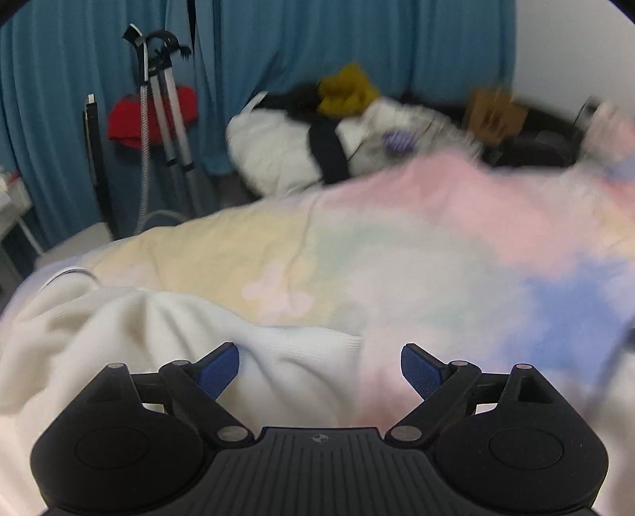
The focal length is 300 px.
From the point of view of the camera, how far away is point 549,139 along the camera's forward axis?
77.6 cm

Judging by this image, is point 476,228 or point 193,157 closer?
point 476,228

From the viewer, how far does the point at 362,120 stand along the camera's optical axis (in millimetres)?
864

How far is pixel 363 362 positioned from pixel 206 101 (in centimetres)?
125.9

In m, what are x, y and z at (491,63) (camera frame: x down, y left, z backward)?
(-1.224, -0.969, -1.178)

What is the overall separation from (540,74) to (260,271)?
1861 mm

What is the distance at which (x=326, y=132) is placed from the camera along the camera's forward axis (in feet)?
2.774

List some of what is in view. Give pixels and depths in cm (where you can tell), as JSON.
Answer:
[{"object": "white knitted garment", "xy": [131, 337]}, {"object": "tripod", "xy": [166, 111]}, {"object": "pastel bedspread", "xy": [397, 254], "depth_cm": 31.3}]

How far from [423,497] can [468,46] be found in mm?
1829

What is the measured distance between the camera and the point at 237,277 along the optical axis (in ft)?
1.015

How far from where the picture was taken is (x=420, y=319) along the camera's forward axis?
0.845 feet

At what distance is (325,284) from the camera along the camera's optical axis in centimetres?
29.6

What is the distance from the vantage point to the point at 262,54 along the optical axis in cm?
98.1

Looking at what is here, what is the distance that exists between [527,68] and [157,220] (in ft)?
7.092

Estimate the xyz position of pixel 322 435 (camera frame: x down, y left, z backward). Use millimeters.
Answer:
(35, 0, -60)

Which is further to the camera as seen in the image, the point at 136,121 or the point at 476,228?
the point at 136,121

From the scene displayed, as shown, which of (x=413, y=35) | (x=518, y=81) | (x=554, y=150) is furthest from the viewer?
(x=518, y=81)

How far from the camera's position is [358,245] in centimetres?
32.7
